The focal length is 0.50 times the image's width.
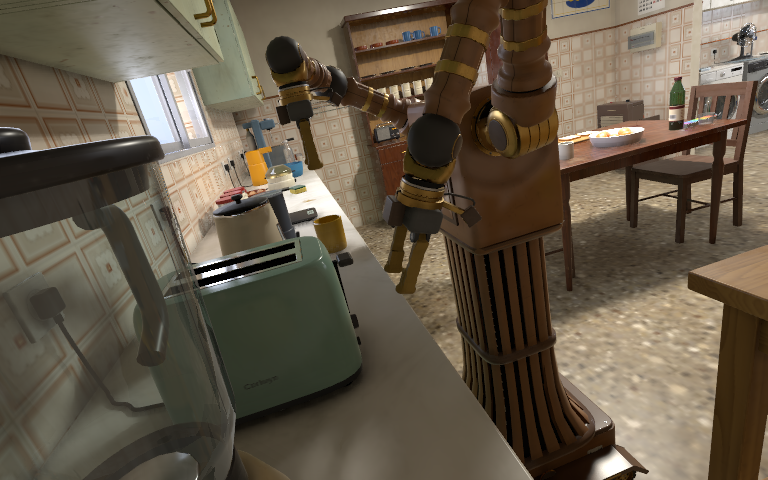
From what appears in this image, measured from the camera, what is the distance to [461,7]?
47.6 cm

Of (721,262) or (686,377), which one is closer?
(721,262)

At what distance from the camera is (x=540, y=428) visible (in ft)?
3.688

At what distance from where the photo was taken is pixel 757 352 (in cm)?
72.0

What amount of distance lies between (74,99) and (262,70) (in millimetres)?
3216

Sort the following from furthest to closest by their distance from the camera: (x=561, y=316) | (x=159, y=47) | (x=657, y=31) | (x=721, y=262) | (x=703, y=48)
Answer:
(x=703, y=48)
(x=657, y=31)
(x=561, y=316)
(x=159, y=47)
(x=721, y=262)

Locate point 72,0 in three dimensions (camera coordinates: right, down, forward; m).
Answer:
(-0.418, -0.321, 0.525)

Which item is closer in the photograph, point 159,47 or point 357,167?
point 159,47

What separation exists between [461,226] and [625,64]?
4901 millimetres

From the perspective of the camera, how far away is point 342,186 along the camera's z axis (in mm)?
4273

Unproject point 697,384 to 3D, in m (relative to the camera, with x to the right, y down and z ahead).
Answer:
(1.201, 0.554, 1.500)

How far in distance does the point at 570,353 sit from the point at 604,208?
2.097 meters

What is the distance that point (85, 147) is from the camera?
140mm

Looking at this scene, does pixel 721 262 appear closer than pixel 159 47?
Yes

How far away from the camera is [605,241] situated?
2812 mm

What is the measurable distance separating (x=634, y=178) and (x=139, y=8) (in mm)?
3092

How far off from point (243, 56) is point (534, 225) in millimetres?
2251

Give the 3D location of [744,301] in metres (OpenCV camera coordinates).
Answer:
(0.615, 0.105, 0.668)

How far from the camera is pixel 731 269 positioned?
732mm

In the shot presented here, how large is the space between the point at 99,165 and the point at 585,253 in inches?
116.73

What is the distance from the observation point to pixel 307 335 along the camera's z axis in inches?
19.87

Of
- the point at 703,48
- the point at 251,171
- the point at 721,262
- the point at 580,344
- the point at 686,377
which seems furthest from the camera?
the point at 703,48

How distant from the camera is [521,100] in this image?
0.649 metres
